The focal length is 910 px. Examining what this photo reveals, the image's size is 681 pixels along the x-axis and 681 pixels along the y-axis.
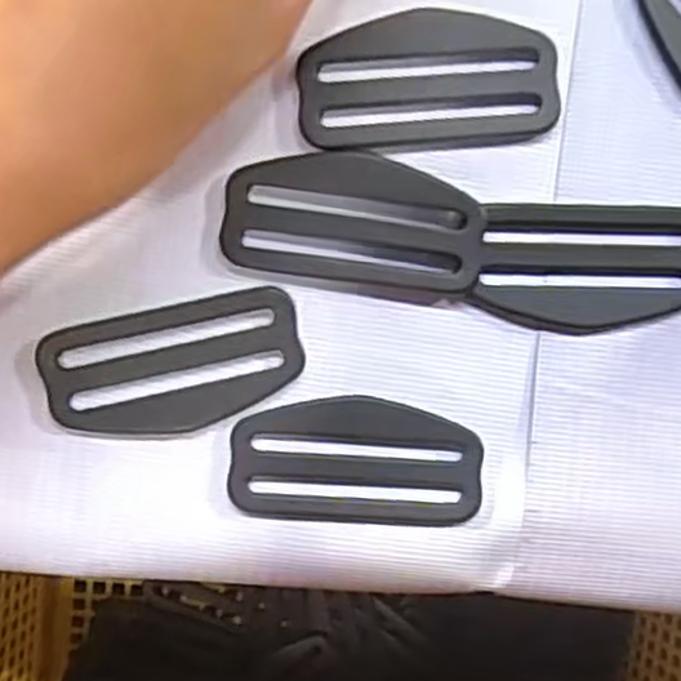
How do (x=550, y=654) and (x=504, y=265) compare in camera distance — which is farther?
(x=550, y=654)

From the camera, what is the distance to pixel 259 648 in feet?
1.239

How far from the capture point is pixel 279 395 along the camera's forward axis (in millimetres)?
216

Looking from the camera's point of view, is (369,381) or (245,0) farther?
(369,381)

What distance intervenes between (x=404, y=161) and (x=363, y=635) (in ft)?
0.753

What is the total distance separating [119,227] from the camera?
21.6 centimetres

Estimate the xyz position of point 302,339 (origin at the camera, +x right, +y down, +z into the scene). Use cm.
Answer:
(-0.8, 0.1, 21.6)

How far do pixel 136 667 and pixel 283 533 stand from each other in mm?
200

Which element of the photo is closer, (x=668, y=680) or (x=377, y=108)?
(x=377, y=108)

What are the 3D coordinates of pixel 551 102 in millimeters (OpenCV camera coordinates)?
(49, -54, 213)

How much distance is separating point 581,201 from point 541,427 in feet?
0.178

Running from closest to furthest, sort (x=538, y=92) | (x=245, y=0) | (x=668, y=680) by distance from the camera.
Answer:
(x=245, y=0) < (x=538, y=92) < (x=668, y=680)

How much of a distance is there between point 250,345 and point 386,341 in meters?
0.032

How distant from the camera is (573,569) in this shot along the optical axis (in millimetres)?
218

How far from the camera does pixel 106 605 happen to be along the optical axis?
1.246 feet

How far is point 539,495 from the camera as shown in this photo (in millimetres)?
215

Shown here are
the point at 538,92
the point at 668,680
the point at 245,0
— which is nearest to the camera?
the point at 245,0

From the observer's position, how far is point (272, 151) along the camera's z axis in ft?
0.702

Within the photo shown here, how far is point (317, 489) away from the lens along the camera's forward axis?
217 millimetres

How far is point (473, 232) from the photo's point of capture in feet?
0.692

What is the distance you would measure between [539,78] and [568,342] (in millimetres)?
61

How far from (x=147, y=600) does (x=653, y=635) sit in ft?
0.712

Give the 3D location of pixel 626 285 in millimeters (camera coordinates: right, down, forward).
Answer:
(69, -13, 216)
